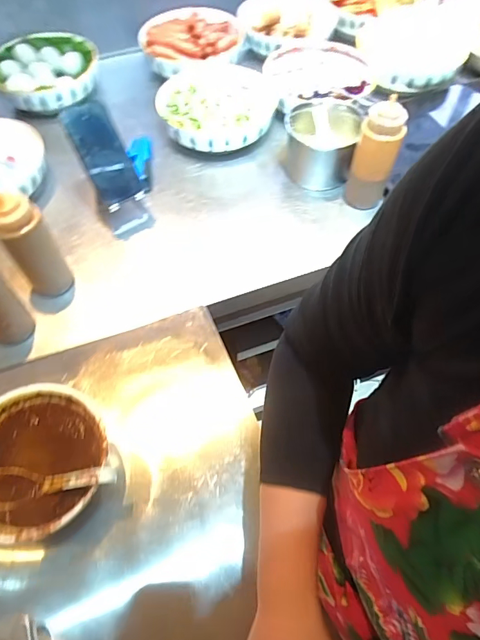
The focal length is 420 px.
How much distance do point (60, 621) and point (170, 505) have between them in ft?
0.523

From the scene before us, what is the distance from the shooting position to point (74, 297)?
676 mm

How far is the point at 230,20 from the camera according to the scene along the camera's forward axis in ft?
3.243

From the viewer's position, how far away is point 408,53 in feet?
3.860

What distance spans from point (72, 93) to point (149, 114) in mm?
160

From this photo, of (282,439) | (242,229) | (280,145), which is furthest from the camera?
(280,145)

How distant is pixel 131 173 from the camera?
70.7 centimetres

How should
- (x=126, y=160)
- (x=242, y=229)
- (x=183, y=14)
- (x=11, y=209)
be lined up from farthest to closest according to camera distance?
(x=183, y=14) → (x=242, y=229) → (x=126, y=160) → (x=11, y=209)

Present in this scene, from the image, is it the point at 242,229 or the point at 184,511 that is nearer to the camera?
the point at 184,511

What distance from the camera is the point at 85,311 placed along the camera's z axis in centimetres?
68.3

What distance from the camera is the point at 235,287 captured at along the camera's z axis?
77.3 centimetres

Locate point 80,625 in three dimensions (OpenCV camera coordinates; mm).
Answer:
(-170, 325, 415)

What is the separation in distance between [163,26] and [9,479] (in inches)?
37.62

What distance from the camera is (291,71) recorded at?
38.51 inches

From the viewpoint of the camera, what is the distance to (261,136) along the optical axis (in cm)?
84.6

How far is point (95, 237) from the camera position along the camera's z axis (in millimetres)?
740

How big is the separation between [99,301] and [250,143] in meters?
0.426

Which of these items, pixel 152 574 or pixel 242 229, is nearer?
pixel 152 574

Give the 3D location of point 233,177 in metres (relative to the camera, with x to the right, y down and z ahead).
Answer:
(-0.012, -0.271, 0.823)

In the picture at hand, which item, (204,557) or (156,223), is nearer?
(204,557)

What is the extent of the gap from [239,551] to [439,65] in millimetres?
1373

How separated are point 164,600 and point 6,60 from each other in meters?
1.093

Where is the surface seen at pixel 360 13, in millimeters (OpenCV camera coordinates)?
(289, -732, 1064)
